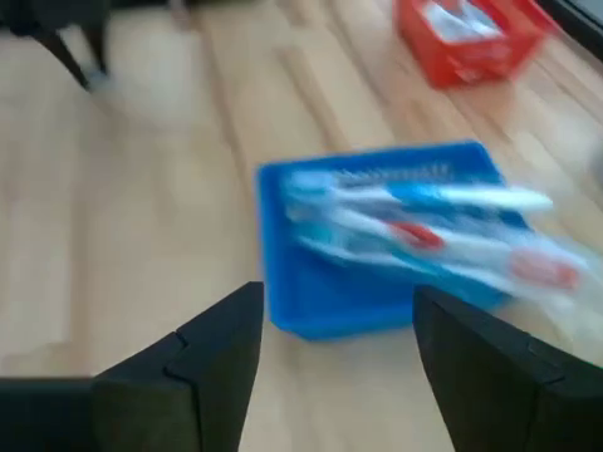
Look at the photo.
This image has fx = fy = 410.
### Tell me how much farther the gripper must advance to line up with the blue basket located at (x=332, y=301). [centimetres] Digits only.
13.9

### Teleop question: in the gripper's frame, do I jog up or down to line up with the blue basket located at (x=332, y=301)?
down

